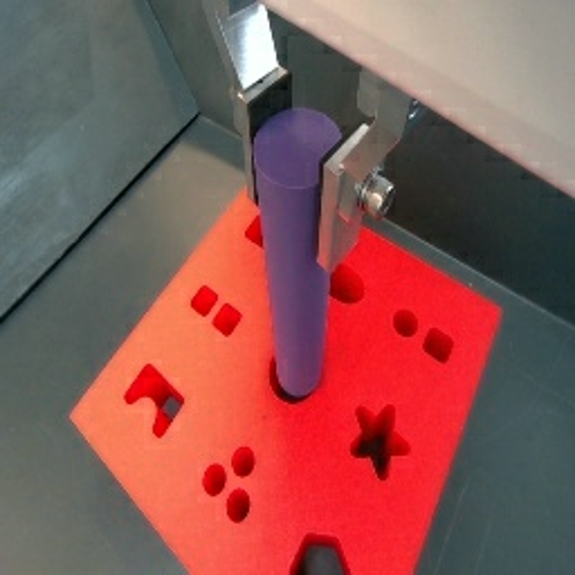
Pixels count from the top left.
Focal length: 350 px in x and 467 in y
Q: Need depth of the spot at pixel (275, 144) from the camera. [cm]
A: 12.2cm
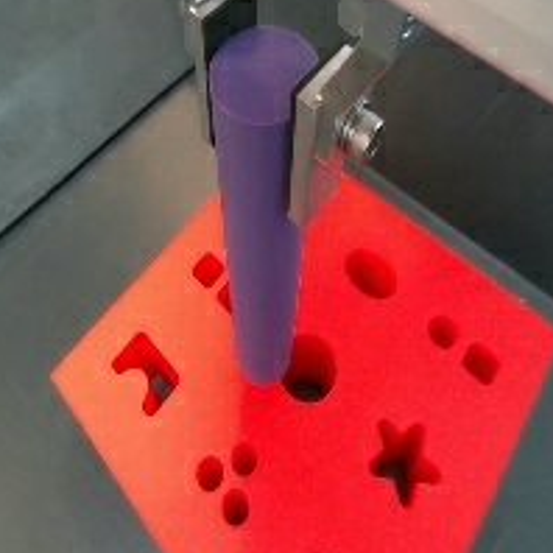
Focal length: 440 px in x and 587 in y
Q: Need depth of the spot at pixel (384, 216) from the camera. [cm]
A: 32.0cm
